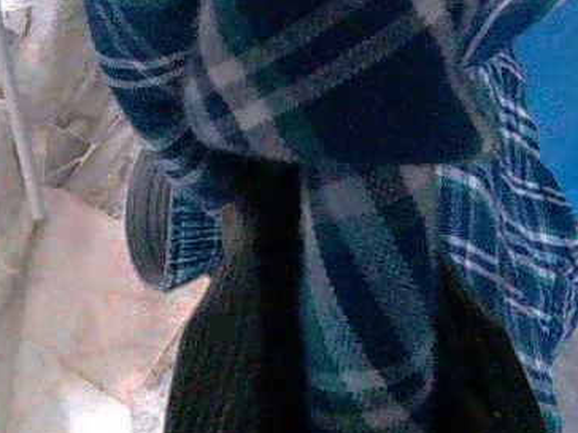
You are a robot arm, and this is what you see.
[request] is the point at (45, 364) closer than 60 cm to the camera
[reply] nope
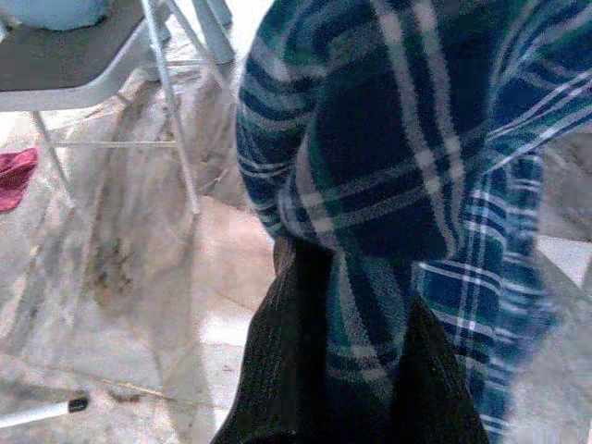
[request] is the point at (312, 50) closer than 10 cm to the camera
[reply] yep
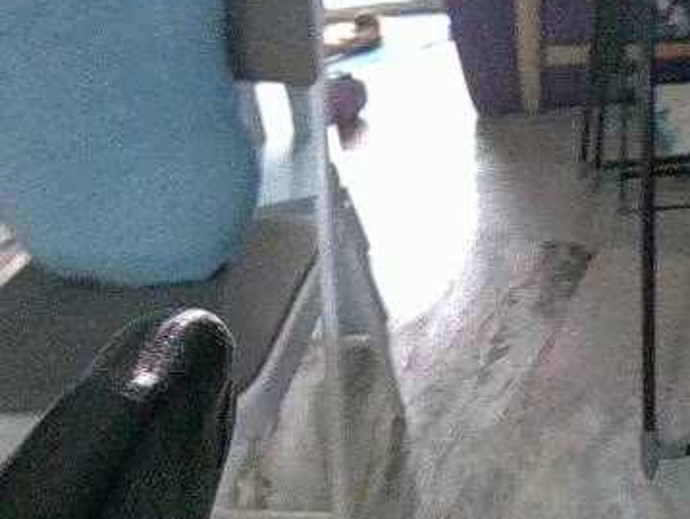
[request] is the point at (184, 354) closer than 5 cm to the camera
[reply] nope
